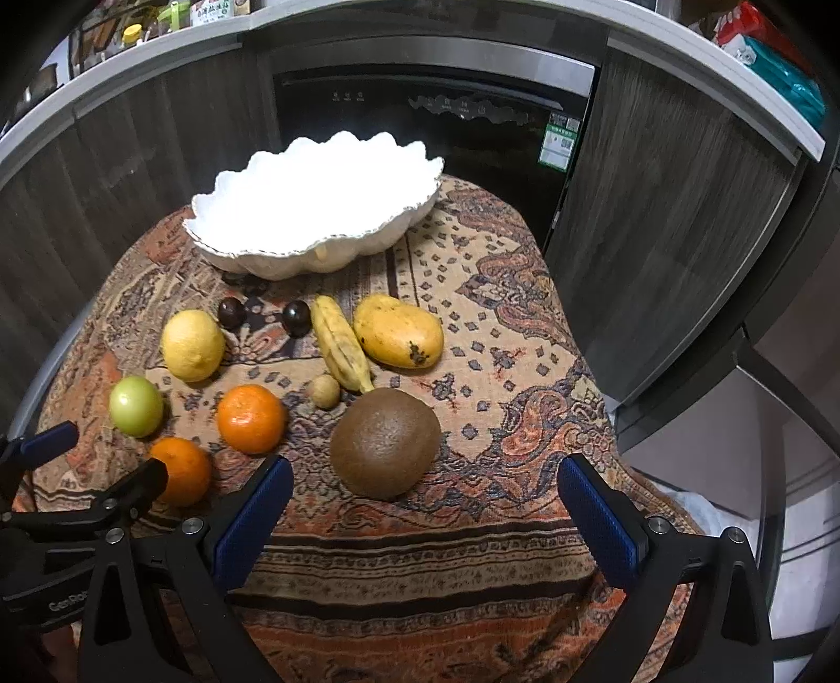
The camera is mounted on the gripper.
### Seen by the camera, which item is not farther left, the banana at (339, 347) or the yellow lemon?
the banana

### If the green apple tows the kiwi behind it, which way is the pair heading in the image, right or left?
left

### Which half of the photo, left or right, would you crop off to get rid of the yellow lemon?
left

